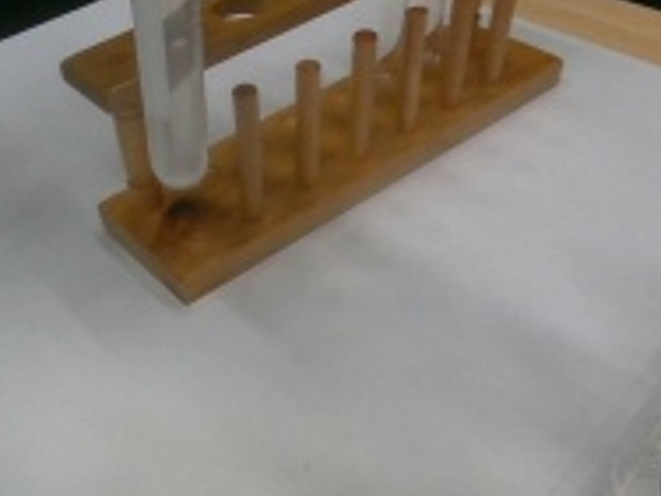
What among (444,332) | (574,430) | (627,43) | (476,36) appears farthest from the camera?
(627,43)

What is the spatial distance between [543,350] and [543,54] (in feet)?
0.627

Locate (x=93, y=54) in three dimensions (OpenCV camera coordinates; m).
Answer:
(-0.090, -0.073, 0.285)

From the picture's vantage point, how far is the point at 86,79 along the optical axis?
0.275 metres

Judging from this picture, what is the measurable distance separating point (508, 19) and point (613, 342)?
16.3 cm

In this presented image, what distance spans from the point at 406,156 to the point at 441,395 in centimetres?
12.8

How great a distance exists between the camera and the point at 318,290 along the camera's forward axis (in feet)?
1.026

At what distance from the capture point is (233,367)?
0.281 meters

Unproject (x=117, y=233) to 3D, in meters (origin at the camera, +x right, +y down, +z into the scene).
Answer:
(-0.094, -0.006, 0.328)

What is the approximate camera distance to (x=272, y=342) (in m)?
0.291

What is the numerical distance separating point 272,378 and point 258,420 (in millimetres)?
20

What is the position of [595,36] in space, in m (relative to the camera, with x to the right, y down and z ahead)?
(0.159, -0.128, 0.509)

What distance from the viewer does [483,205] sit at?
353mm

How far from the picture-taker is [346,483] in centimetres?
24.6

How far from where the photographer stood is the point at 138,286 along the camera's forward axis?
12.37 inches

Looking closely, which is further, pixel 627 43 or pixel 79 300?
pixel 627 43

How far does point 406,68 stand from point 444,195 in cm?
5.8

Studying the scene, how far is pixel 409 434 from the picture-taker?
261mm

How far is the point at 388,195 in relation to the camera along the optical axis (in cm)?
36.0

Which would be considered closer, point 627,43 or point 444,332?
point 444,332

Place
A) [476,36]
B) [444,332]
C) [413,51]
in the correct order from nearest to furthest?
[444,332]
[413,51]
[476,36]

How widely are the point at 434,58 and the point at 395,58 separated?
0.76 inches

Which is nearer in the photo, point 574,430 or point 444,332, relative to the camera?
point 574,430
